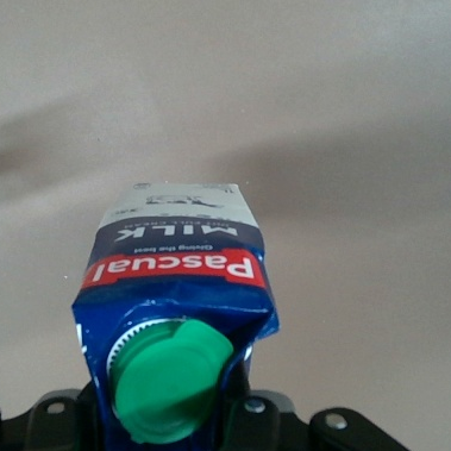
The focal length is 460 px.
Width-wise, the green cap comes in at 2.8 cm.
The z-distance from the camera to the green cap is 11.6 cm.
